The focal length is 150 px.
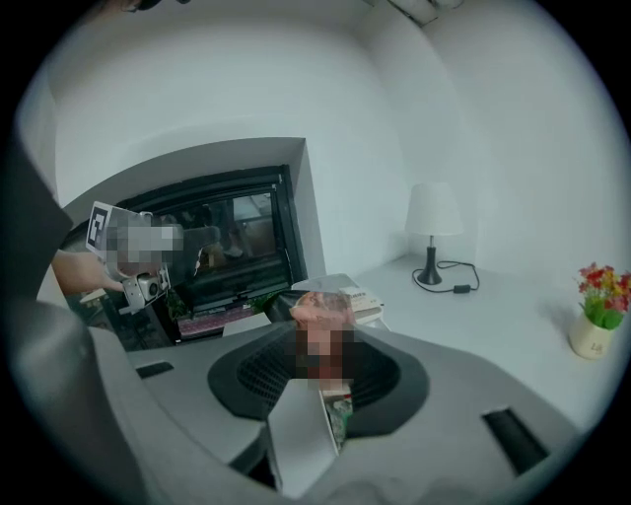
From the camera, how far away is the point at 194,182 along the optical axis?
0.564 m

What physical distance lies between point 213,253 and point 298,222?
0.603 m

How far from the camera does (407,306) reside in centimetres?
40.9

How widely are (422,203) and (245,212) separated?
34.53 inches

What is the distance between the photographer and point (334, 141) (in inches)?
21.20

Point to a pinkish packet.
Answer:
(320,309)

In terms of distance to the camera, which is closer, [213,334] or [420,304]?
[420,304]

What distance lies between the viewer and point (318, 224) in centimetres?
56.2

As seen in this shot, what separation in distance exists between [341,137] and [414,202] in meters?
0.409

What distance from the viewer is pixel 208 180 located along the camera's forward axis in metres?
0.593

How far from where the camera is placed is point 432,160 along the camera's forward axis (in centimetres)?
58.3

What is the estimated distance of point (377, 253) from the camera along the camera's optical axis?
0.724 meters

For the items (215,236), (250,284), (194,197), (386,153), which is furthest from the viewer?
(250,284)

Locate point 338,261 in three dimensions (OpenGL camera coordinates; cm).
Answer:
(9.0, -5.3, -62.4)

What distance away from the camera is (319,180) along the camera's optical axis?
538 mm

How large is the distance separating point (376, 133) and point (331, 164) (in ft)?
1.187

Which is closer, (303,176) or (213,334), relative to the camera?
(303,176)

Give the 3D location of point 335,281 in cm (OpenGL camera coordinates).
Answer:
(6.1, -10.7, -48.5)
